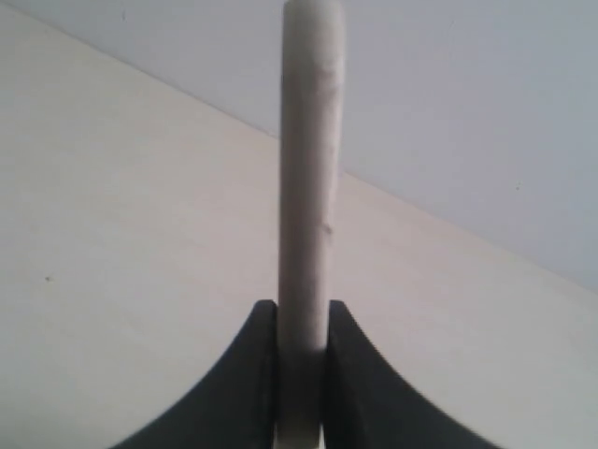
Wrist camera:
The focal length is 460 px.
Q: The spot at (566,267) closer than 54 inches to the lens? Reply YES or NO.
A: YES
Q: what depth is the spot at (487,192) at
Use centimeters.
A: Maybe 53.8 centimeters.
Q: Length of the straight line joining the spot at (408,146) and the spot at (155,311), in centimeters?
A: My estimate is 33.2 centimeters.
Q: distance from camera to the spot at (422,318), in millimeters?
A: Roughly 408 millimeters.
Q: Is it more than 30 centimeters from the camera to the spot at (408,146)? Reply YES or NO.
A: YES
